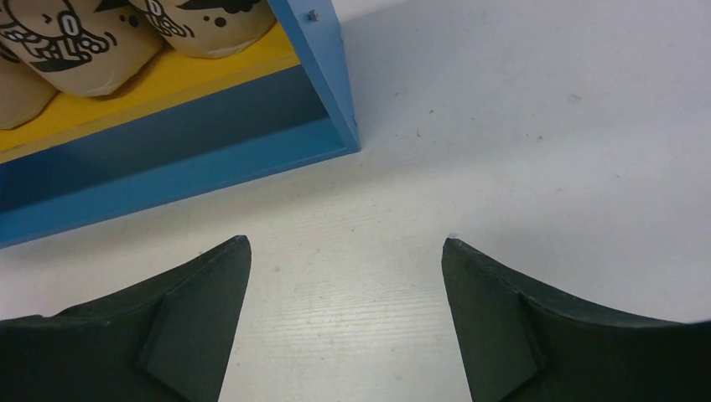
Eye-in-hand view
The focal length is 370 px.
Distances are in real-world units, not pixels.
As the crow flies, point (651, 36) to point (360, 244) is 0.338 m.
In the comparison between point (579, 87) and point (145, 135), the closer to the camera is point (579, 87).
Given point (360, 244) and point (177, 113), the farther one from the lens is point (177, 113).
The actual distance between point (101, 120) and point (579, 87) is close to 0.421 m.
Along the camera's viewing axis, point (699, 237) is 0.266 m out.
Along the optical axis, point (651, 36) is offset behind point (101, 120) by 0.053 m.
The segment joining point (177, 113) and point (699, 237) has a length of 0.546 m.
